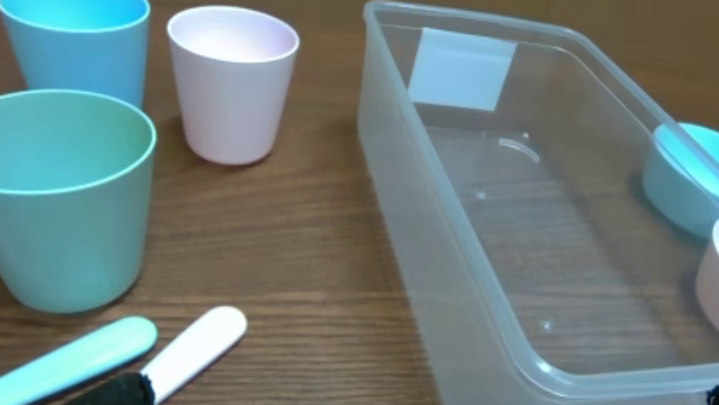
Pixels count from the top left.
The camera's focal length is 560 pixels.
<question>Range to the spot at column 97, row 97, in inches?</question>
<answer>10.8 inches</answer>
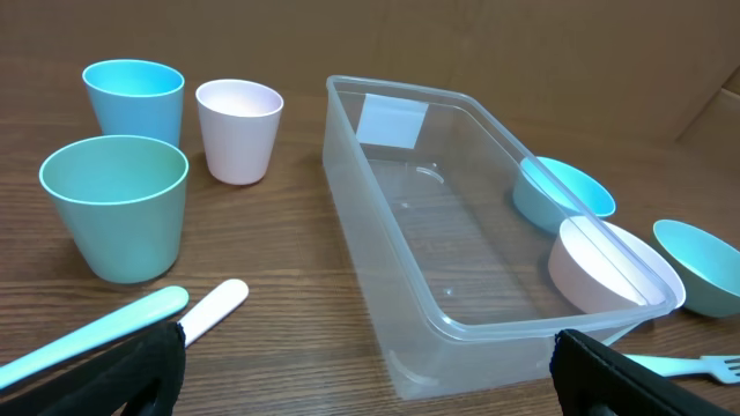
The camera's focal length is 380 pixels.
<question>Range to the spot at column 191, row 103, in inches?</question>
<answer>19.0 inches</answer>
